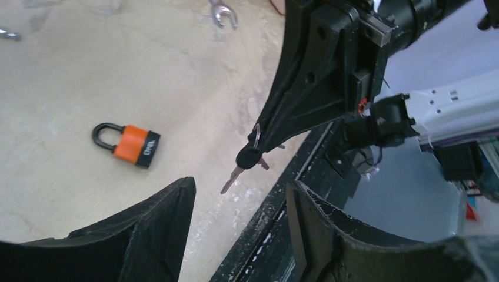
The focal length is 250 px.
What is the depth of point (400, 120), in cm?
43.2
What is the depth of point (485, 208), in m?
2.545
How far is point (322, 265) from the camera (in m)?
0.075
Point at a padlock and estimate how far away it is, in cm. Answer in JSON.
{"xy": [134, 150], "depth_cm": 29.9}
